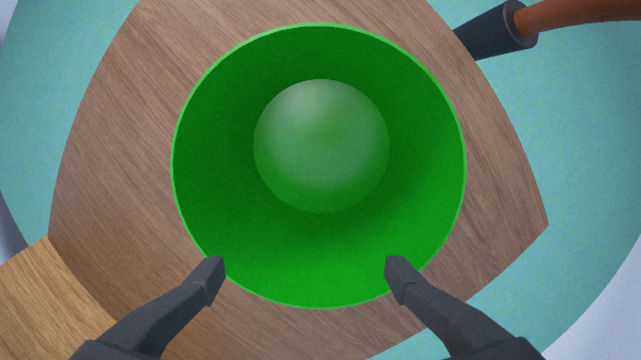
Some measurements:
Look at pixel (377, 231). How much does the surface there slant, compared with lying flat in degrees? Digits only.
85
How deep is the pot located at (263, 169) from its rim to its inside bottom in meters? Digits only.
0.18
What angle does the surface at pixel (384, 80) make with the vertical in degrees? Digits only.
5
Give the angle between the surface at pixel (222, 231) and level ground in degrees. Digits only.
89
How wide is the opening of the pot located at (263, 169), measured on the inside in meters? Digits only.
0.23
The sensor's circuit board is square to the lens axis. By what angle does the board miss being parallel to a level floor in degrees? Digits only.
17
